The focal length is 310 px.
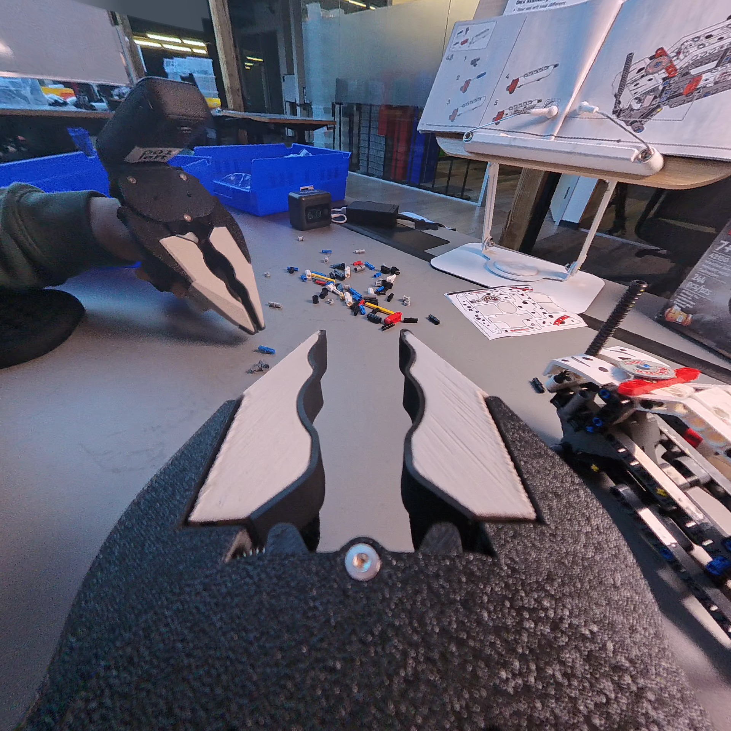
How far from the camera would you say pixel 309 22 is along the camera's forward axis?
4.58 m

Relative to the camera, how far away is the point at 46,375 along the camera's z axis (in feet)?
0.85

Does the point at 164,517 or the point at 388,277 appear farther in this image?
the point at 388,277

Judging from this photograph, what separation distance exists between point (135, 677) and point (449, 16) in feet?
16.86

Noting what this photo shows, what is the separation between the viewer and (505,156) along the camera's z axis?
372 millimetres

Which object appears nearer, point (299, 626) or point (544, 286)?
point (299, 626)

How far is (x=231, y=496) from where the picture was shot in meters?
0.07

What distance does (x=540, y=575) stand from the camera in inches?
2.12

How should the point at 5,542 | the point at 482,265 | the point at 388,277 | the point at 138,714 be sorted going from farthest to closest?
1. the point at 482,265
2. the point at 388,277
3. the point at 5,542
4. the point at 138,714

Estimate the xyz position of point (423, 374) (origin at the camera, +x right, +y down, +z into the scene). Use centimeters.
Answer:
(2.0, 0.3, 10.5)

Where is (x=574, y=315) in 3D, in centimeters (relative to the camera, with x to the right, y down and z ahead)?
(25.5, -6.1, 37.4)

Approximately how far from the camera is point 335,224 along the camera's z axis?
626mm

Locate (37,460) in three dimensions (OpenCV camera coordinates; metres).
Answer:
(-0.213, 0.062, 0.199)

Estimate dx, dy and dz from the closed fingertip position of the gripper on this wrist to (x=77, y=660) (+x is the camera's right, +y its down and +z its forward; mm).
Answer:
(-42, 57, -108)

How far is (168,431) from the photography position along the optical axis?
0.727 ft

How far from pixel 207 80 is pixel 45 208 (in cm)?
581.4

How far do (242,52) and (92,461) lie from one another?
282.91 inches

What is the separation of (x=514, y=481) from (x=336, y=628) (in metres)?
0.05

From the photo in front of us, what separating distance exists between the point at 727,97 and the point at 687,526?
35.9 centimetres

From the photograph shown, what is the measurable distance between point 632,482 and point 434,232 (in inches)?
21.73

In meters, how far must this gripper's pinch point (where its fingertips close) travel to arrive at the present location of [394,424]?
0.10

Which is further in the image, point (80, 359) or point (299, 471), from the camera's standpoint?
point (80, 359)

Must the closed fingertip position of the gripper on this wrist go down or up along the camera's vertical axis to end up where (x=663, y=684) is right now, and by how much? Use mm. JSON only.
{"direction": "down", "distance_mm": 59}

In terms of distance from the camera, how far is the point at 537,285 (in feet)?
1.43

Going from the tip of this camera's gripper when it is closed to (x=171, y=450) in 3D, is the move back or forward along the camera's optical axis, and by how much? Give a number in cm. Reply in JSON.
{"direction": "forward", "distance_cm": 5.7}

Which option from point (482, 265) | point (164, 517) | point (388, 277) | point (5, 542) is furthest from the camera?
point (482, 265)

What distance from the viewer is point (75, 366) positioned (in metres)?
0.27
